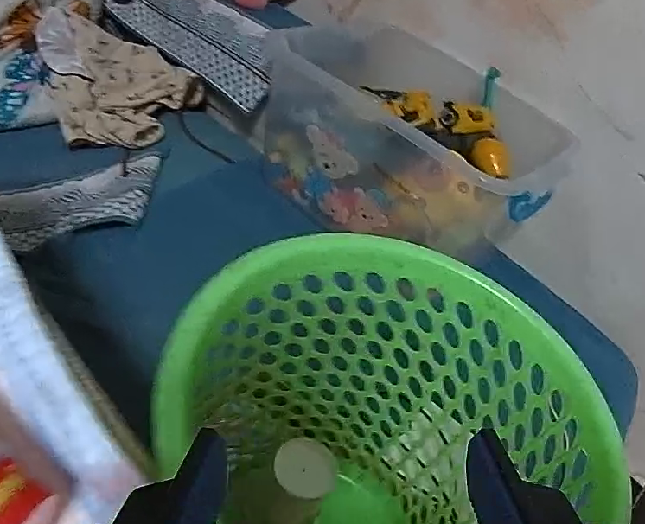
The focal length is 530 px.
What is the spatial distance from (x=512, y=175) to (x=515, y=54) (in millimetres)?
209

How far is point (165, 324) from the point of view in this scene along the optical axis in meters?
0.64

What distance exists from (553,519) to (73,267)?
0.69 m

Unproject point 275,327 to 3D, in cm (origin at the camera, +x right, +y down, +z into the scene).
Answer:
(-3.1, 4.2, 34.6)

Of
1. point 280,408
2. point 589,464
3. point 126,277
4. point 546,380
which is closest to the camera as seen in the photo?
point 589,464

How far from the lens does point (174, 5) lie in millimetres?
1004

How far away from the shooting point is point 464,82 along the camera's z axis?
85.3cm

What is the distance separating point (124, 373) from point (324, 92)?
1.484 ft

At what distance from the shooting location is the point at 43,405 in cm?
21.3

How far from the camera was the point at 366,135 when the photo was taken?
2.303 ft

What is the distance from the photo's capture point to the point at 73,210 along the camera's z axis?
72.3 cm

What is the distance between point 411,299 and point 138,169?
1.938 feet

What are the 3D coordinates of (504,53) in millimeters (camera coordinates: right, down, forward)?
(299, -354, 808)

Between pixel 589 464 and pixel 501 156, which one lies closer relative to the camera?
pixel 589 464

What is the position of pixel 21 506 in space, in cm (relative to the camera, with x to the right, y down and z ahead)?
(-9.8, 7.6, 13.8)

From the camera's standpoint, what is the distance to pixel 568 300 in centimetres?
88.7

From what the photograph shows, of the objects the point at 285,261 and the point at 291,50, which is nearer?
the point at 285,261

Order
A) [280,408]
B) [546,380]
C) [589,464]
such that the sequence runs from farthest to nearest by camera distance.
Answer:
[280,408], [546,380], [589,464]

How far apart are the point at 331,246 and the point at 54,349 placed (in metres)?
0.18

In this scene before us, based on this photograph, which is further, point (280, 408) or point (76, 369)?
point (280, 408)

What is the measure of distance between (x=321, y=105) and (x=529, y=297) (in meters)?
0.46

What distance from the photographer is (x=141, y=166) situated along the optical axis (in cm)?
82.0

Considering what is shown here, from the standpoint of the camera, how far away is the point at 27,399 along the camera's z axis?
0.700 ft
